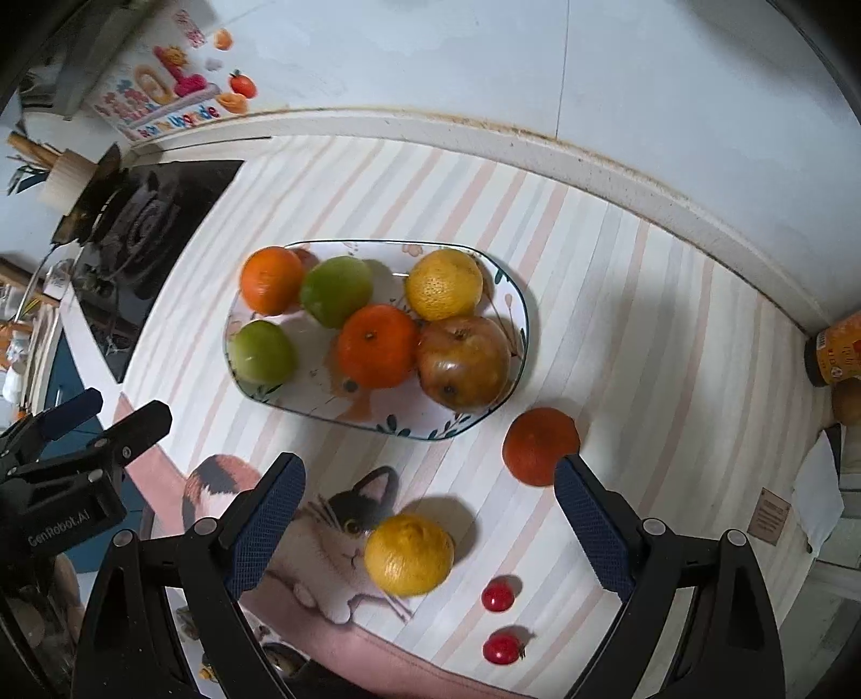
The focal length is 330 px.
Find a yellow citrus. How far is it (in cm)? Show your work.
Position in the image: (444, 284)
Edges: (405, 290), (484, 277)
Size in the image = sqrt((484 - 405)**2 + (290 - 277)**2) = 80 px
Physical size ~ 5.8 cm
Distance from the camera = focal length * physical size / size in the image = 330 * 5.8 / 80 = 23.9 cm
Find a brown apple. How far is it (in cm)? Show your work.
Position in the image: (464, 361)
Edges: (459, 318), (468, 412)
Size in the image = sqrt((468 - 459)**2 + (412 - 318)**2) = 94 px
Physical size ~ 6.0 cm
Distance from the camera = focal length * physical size / size in the image = 330 * 6.0 / 94 = 21.1 cm
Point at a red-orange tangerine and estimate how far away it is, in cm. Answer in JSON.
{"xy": [541, 445], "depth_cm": 19.8}
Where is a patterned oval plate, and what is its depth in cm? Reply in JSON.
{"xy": [514, 301], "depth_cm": 24.6}
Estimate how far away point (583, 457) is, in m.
0.235
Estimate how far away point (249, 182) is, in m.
0.380
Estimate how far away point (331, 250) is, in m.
0.290
